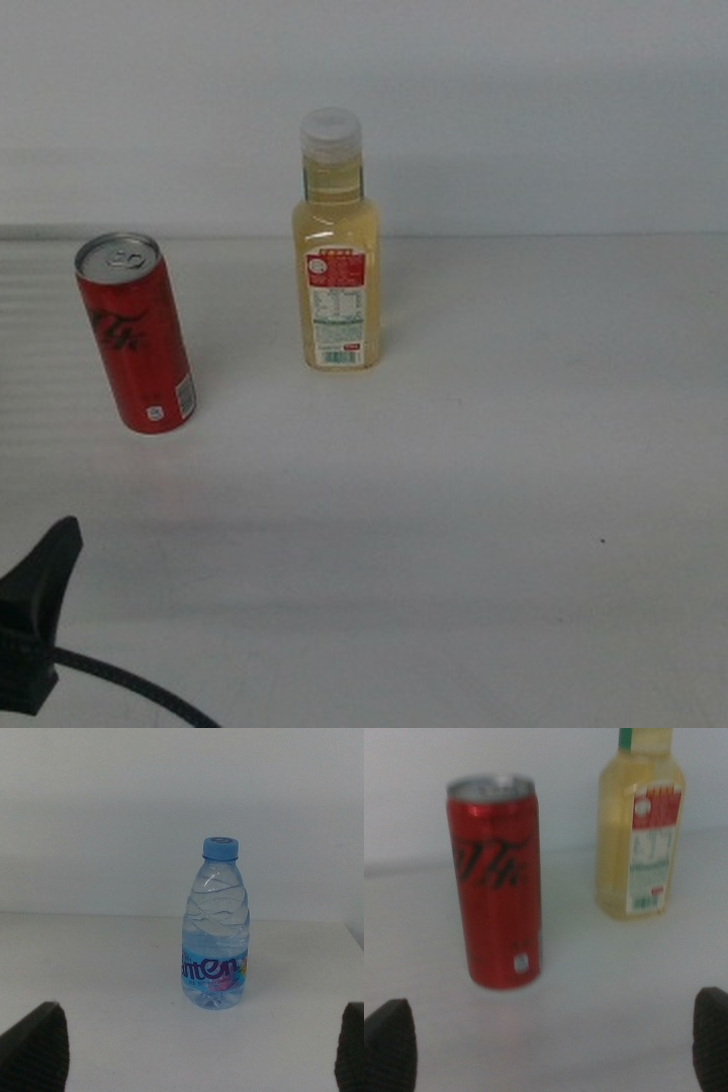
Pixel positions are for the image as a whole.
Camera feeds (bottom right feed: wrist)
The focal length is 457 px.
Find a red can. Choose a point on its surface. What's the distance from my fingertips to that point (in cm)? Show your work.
Where the fingertips would meet: at (557, 1029), depth: about 11.9 cm
Red can: at (494, 880), depth: about 28.4 cm
Forward = object depth - fingertip depth = 28.4 - 11.9 = 16.5 cm
Right of the fingertips: about -3.3 cm
Down from the fingertips: about -5.0 cm
Straight-line distance = sqrt(forward^2 + right^2 + down^2) = sqrt(16.5^2 + (-3.3)^2 + (-5.0)^2) = 17.6 cm
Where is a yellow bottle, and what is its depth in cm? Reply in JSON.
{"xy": [640, 829], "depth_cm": 37.4}
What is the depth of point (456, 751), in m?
0.49
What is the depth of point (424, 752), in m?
0.48
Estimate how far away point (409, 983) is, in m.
0.36
